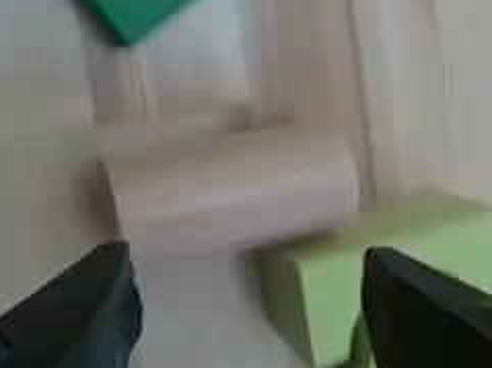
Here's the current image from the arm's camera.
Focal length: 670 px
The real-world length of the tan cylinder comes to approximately 2.4in.
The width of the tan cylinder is 1.1in.
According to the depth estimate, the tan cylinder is 6.4in from the camera.
